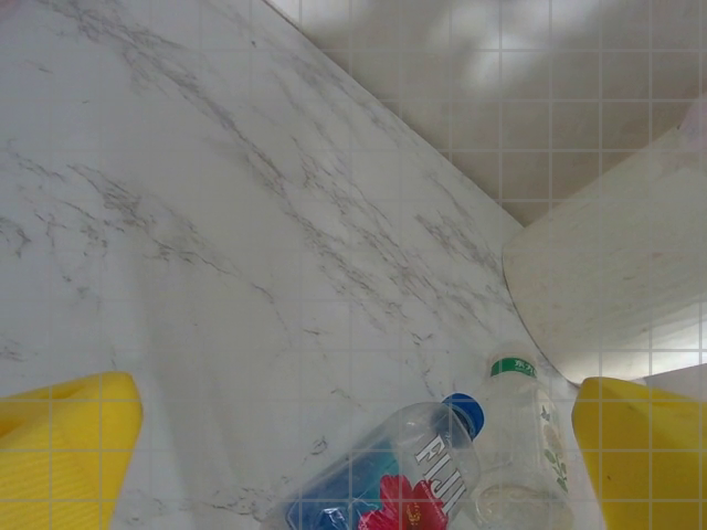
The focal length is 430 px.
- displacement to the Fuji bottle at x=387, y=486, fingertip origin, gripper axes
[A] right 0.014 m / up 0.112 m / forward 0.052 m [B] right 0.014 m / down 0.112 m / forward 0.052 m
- [B]
